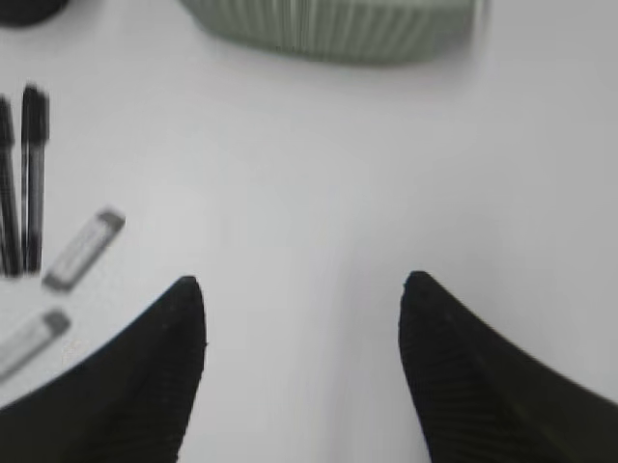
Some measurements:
required end effector move to reach the pen @ (35, 110) (inches; count right and up and forward as positive) = (-6.9, 0.2, 8.6)
Euclidean distance to the ruffled pale green translucent dish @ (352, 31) from fingertips (inches) = 8.6
